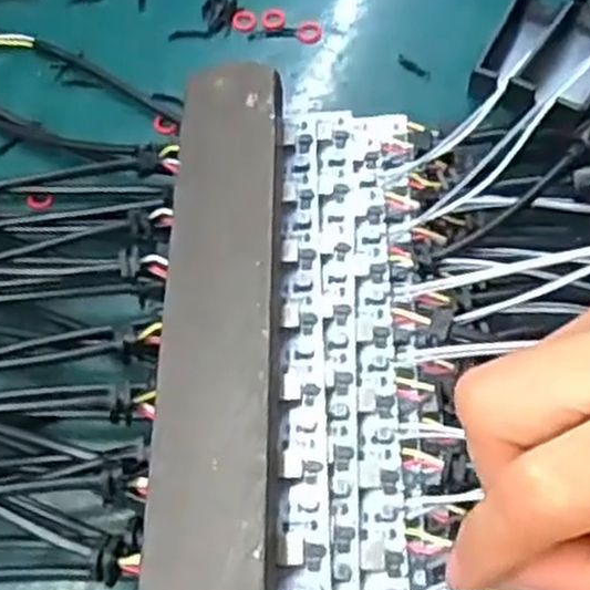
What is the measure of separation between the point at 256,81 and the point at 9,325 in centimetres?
12.3

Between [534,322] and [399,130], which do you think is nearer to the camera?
[534,322]

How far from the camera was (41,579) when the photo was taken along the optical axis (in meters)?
0.279

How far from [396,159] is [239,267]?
0.087 m

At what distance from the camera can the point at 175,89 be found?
36.8cm

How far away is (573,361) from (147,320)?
141 mm

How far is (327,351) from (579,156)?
112 millimetres

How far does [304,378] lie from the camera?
0.918ft

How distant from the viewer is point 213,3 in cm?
38.9

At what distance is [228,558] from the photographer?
9.35 inches

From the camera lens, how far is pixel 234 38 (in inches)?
15.07

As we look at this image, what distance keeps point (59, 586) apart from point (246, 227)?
0.128 m

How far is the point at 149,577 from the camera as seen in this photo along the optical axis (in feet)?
0.781

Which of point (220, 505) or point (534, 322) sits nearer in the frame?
point (220, 505)

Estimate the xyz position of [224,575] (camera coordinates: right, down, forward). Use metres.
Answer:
(-0.019, 0.073, 0.236)

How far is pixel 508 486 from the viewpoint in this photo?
0.213 metres

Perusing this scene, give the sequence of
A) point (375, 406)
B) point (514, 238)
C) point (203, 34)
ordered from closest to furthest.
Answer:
point (375, 406) < point (514, 238) < point (203, 34)

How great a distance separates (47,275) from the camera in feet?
1.029

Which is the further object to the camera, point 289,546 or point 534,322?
point 534,322

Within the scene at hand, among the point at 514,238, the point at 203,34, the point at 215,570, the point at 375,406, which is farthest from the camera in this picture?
the point at 203,34

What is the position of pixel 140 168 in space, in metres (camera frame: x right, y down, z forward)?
(-0.057, -0.046, 0.322)

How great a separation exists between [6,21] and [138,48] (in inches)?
2.57

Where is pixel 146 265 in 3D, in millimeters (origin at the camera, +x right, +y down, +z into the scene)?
(-50, -10, 298)
